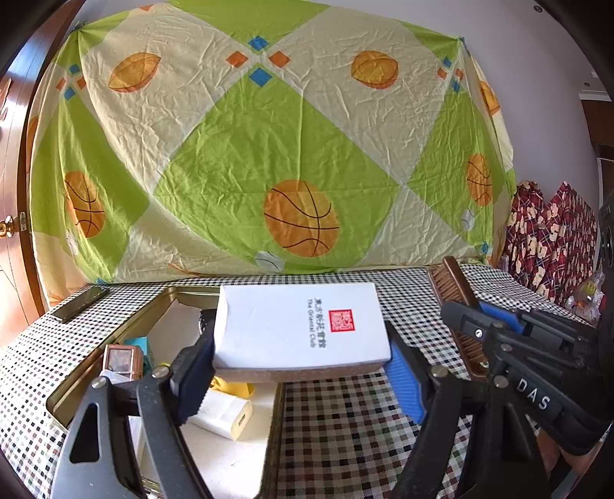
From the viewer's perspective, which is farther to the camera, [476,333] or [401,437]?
[401,437]

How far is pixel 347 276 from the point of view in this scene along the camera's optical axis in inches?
20.31

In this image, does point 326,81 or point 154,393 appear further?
point 326,81

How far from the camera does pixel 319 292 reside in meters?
0.107

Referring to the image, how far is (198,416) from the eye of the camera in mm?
142

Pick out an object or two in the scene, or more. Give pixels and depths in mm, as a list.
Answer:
- white box (299,330): 95 mm

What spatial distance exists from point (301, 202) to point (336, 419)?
1.250 ft

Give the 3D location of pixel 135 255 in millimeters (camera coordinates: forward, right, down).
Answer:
(421, -361, -16)

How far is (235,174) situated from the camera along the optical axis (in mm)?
411

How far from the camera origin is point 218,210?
1.404 ft

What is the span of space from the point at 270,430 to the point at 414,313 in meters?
0.312

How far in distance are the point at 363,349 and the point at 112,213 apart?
1.779 ft

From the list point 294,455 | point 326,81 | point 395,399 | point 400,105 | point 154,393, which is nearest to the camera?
point 154,393

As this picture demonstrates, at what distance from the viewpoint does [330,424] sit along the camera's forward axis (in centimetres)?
16.6

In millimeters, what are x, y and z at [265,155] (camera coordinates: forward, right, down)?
(410, -66, -204)

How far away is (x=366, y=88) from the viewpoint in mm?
402

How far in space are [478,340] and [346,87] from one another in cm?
51.3

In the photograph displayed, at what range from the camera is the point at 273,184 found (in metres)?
0.430
